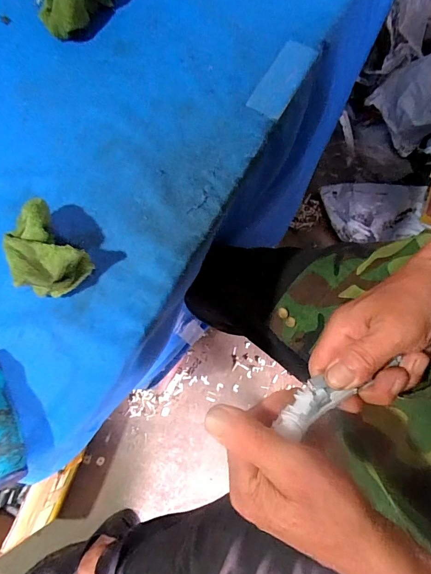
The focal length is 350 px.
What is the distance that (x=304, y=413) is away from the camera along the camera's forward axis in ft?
0.844

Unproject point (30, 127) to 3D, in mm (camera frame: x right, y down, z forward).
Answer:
(-212, -184, 406)

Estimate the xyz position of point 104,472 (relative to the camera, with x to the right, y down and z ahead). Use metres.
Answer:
(-0.262, 0.442, 0.870)

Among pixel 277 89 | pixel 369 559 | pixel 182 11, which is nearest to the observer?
pixel 369 559

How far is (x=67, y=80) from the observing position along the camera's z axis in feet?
1.368

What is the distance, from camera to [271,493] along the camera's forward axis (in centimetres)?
22.5

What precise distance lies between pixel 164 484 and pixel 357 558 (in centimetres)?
73.8

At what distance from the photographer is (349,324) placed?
27.3 centimetres

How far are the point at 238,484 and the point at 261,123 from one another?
339mm

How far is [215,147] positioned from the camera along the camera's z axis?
14.54 inches

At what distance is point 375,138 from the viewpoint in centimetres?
92.0

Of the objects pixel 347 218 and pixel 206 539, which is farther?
pixel 347 218

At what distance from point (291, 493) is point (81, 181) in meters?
0.338

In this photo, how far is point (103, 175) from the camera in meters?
0.374

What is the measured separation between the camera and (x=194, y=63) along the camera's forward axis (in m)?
0.402

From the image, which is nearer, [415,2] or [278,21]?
[278,21]

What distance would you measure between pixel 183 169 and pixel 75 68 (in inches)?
7.98

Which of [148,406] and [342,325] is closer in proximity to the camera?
[342,325]

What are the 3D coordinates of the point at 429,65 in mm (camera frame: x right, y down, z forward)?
(537, -558, 845)

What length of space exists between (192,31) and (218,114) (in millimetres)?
127

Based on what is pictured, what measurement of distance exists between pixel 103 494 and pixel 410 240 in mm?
855

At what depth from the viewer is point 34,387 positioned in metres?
0.310

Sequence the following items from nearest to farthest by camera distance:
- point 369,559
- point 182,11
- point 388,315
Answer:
point 369,559 < point 388,315 < point 182,11
